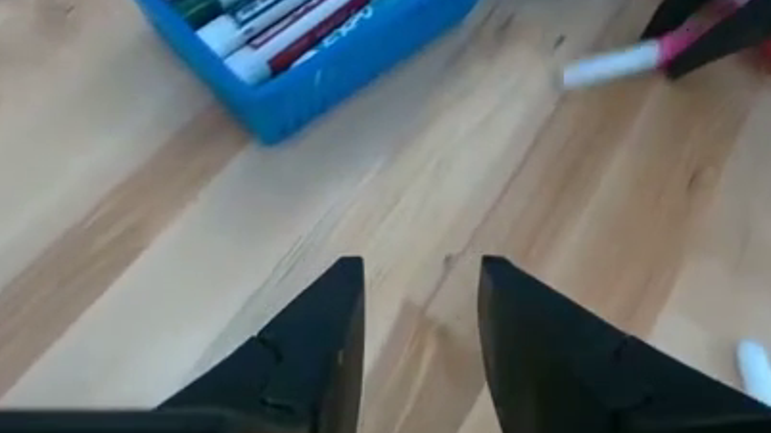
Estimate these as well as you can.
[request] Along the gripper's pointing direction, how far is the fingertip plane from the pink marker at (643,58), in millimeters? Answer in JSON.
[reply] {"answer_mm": 205}
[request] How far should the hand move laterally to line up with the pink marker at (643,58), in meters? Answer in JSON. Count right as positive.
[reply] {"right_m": 0.122}
